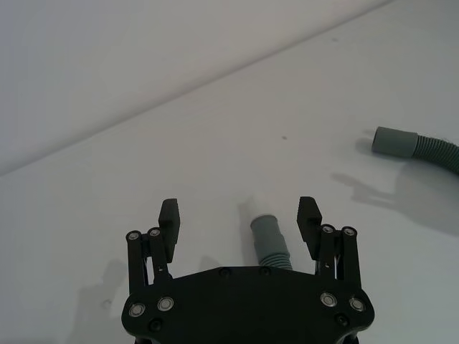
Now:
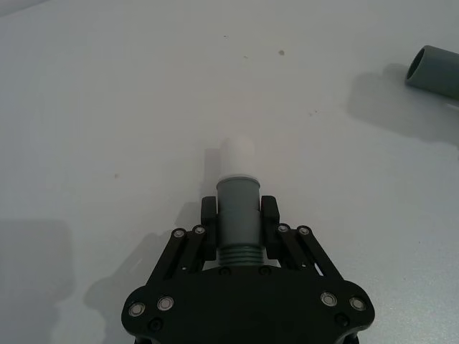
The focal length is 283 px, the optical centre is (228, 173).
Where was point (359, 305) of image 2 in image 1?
on the gripper
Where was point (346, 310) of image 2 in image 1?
on the gripper
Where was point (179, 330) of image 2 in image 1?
on the gripper
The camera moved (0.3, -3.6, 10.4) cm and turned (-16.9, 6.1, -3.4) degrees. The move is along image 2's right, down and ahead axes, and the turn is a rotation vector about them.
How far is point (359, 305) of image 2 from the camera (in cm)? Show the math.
Same point in image 1: it moves with the camera, so can't triangulate
Depth ≈ 9.7 cm
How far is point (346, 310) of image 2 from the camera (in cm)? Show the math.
Same point in image 1: it moves with the camera, so can't triangulate
Depth ≈ 9.4 cm
